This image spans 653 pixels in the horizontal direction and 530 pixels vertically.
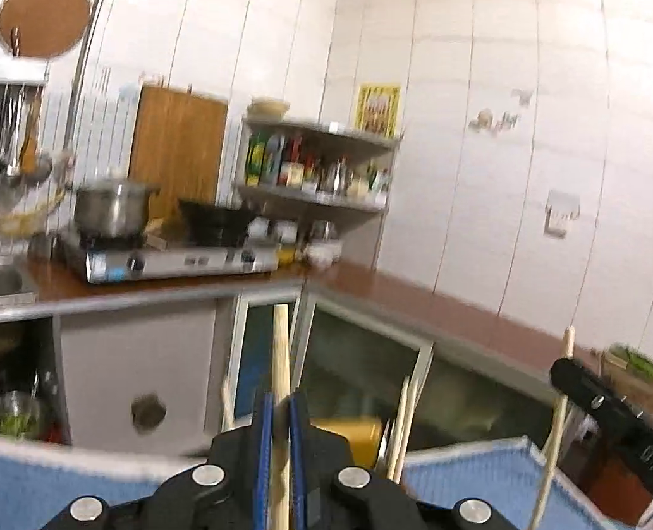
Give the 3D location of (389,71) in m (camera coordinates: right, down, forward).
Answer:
(0.349, -1.010, 1.843)

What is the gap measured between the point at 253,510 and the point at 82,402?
44.55 inches

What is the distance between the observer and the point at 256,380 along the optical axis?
142.4cm

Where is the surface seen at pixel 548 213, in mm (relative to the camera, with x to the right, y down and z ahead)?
(919, -230, 1422)

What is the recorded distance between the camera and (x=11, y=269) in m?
0.907

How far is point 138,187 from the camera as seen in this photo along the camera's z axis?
105.7 centimetres

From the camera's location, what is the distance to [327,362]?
1453mm

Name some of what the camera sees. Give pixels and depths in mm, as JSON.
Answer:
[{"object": "yellow utensil holder", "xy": [365, 438], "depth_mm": 304}]

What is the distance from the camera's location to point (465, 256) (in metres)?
1.661

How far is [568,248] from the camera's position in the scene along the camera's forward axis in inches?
54.03

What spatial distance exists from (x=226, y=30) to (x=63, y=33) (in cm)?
76.4

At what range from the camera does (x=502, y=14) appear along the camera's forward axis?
56.67 inches

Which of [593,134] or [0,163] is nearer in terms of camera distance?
[0,163]

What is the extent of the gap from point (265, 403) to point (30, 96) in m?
1.420

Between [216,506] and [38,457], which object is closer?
[216,506]

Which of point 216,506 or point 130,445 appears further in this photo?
point 130,445

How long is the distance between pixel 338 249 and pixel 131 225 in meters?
1.102

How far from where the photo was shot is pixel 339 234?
205.1 cm
